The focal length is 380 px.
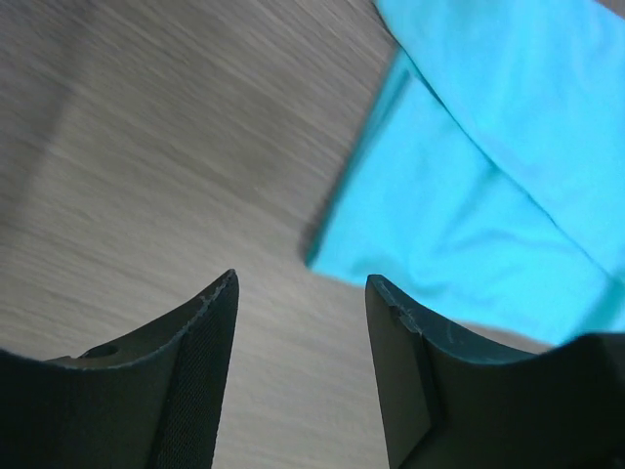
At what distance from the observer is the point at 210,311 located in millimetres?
108

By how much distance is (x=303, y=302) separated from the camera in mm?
235

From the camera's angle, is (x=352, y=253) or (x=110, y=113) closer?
(x=110, y=113)

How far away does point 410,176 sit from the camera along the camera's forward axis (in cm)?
22.8

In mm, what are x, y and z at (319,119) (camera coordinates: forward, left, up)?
(202, -3, 62)

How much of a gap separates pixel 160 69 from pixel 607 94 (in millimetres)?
275

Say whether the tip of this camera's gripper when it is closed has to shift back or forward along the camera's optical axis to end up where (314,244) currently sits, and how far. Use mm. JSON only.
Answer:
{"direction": "forward", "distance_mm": 75}

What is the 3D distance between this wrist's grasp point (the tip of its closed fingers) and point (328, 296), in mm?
92

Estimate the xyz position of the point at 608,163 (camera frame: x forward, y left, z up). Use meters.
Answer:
(0.269, -0.210, 0.052)

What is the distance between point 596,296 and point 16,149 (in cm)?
40.0

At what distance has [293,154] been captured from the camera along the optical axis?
0.204 meters

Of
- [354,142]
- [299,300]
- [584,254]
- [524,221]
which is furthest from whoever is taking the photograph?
[584,254]

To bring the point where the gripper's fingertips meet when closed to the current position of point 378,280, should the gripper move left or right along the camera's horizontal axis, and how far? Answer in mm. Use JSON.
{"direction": "right", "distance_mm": 27}

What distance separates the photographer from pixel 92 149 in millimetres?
176

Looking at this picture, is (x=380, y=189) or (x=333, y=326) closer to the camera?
(x=380, y=189)

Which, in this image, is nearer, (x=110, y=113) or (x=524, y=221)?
(x=110, y=113)

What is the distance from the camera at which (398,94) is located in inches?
8.26

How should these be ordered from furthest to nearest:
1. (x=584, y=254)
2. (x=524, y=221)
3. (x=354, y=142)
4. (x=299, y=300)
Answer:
(x=584, y=254), (x=524, y=221), (x=299, y=300), (x=354, y=142)

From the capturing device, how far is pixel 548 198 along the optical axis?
26.4 cm

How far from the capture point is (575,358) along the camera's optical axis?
4.0 cm

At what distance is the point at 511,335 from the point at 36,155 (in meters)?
0.327

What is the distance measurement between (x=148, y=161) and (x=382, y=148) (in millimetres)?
124

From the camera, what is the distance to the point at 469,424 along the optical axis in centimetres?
6.1

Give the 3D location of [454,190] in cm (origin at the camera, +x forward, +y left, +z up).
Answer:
(24.0, -8.9, 2.9)

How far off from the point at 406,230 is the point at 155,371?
19.3cm

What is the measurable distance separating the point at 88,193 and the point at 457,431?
18.4 centimetres

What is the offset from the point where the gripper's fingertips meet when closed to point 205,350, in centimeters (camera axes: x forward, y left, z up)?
(-4.7, 2.5, -1.2)
